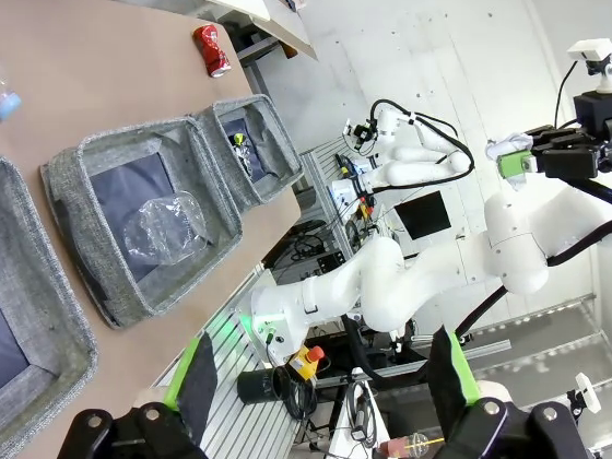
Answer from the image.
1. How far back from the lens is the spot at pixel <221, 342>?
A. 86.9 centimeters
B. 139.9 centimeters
A
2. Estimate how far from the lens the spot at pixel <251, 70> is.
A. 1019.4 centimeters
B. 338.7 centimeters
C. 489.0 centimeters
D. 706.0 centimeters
B
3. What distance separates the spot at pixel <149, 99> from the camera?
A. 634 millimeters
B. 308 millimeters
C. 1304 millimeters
A
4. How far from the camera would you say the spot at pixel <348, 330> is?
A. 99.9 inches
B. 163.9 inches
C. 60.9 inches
A
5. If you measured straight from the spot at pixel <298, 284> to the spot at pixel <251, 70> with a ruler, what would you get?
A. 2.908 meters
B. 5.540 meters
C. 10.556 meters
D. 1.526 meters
A
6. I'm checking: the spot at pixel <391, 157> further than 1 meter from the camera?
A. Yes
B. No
A
